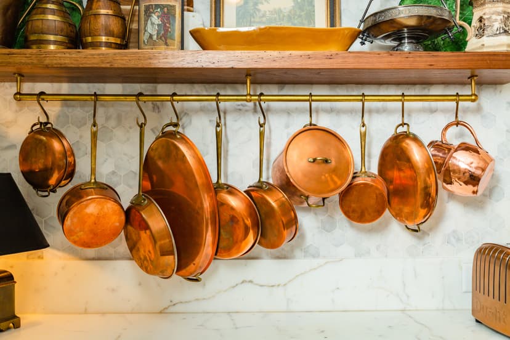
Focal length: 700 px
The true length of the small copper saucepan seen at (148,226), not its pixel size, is 0.43 meters.
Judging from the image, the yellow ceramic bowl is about 0.39 meters long.
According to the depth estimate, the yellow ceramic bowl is 1.65 meters from the camera.
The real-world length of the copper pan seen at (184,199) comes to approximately 0.46 meters.
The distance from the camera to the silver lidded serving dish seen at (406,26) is 1.66 meters.
